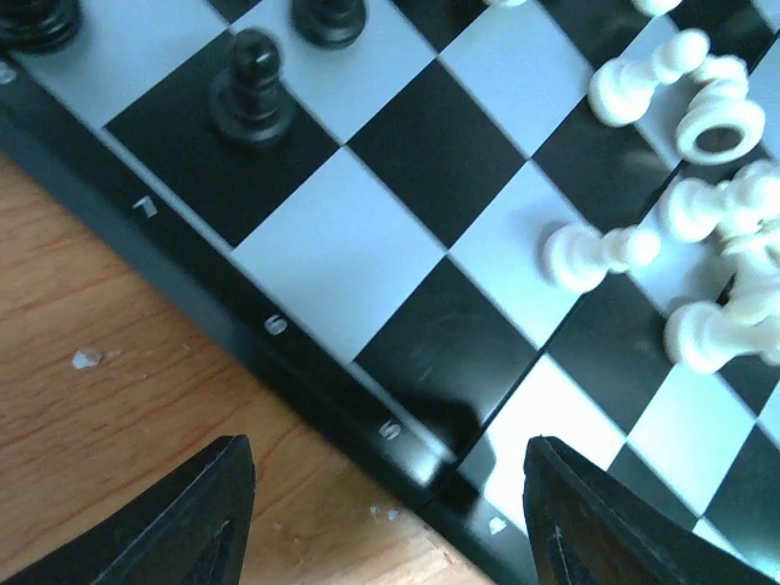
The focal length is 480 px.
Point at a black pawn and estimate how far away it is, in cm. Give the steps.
Pixel: (252, 109)
Endpoints: (234, 142), (277, 48)
Size in the image = √((277 - 234)² + (142 - 48)²) = 103 px
Physical size ≈ 2.5 cm
Distance = focal length × physical size / size in the image = 480 × 2.5 / 103 = 11.7 cm
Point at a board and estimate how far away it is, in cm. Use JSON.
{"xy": [358, 258], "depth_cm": 12.6}
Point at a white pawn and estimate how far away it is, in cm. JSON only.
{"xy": [578, 256], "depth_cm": 13.5}
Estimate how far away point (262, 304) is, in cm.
11.5
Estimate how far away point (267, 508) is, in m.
0.106
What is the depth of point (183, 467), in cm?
7.6
